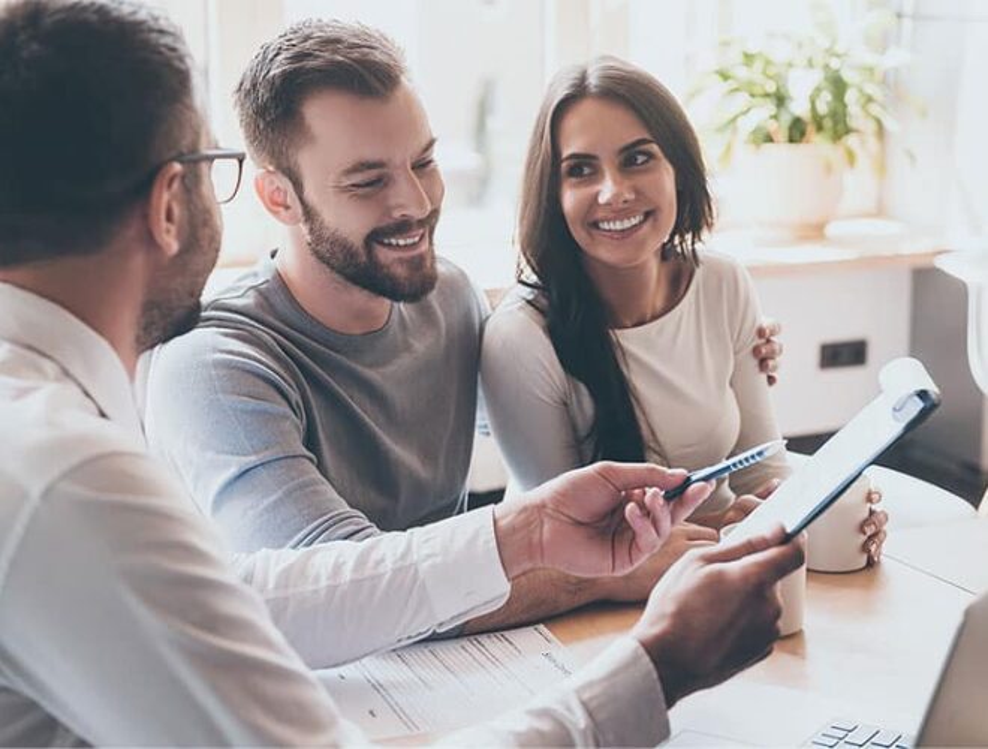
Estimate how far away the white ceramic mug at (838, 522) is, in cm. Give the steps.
Opposite edges: (861, 476), (858, 571)
Actual span: about 11.0 cm
Apparent span = sqrt((861 - 858)^2 + (571 - 476)^2) = 95 px
Focal length: about 1380 px
Depth = focal length * actual span / apparent span = 1380 * 11.0 / 95 = 159.8 cm
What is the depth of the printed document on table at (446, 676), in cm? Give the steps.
Opposite edges: (344, 713), (566, 652)
Actual span: about 22.7 cm
Apparent span = sqrt((566 - 344)^2 + (713 - 652)^2) = 230 px
Depth = focal length * actual span / apparent span = 1380 * 22.7 / 230 = 136.2 cm
